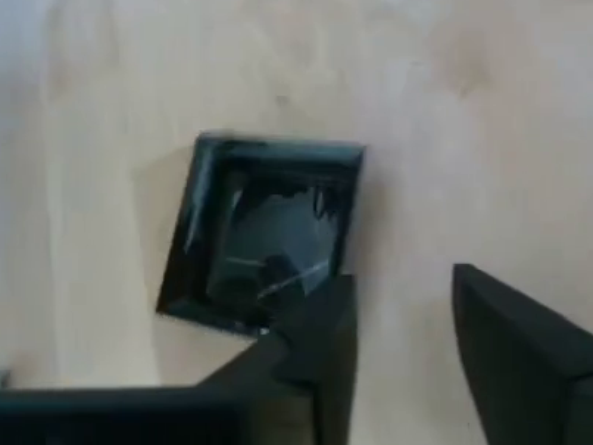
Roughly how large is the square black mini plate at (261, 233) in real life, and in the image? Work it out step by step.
Actual size ≈ 6.3 cm
Edge pixels: (237, 333), (283, 141)
Size in pixels = √((283 - 237)² + (333 - 141)²) = 197 px
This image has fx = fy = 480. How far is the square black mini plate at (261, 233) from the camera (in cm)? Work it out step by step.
Distance from the camera = focal length × actual size / size in pixels = 480 × 6.3 / 197 = 15.4 cm
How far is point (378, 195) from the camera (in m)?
0.150
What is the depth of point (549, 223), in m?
0.132
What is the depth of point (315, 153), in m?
0.152
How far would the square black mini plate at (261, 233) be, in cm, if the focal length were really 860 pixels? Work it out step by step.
Distance from the camera = focal length × actual size / size in pixels = 860 × 6.3 / 197 = 27.5 cm
